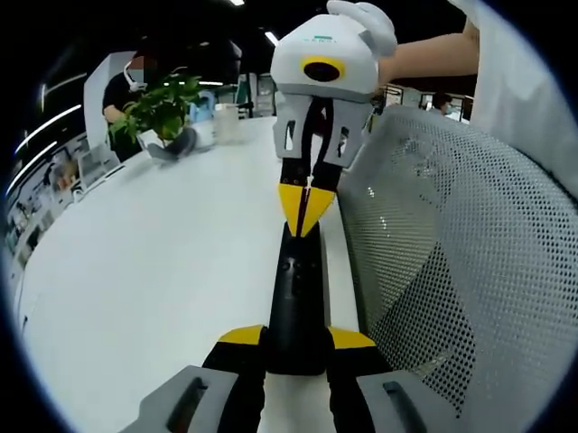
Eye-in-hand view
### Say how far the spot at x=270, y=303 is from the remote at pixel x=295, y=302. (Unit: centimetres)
That's roughly 2.9 centimetres.

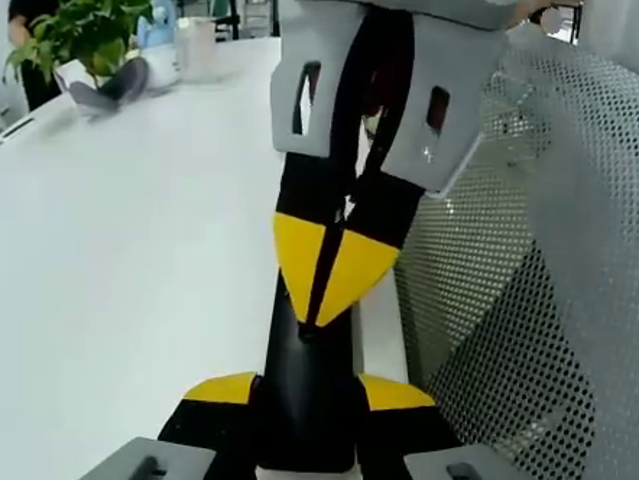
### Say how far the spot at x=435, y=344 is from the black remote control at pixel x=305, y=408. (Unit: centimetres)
That's roughly 9.6 centimetres.

